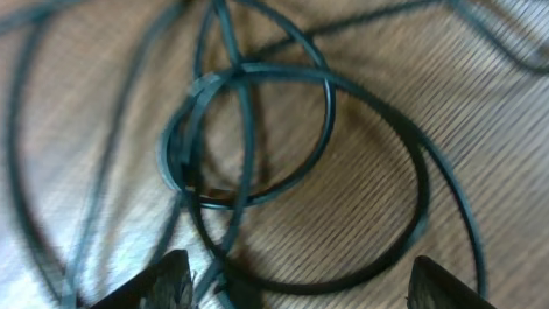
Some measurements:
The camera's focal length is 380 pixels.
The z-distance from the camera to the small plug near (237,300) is 13 centimeters.
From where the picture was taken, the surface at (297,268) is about 13 centimeters away.
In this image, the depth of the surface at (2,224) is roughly 14 centimeters.
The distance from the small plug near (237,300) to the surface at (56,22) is 12 centimeters.
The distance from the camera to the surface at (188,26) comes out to 13 centimeters.
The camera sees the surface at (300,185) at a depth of 13 centimeters.
